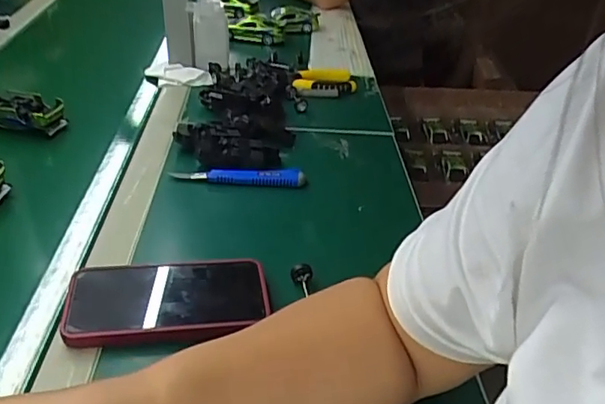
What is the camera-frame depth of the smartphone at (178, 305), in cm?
46.8
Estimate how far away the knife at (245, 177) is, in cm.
64.5
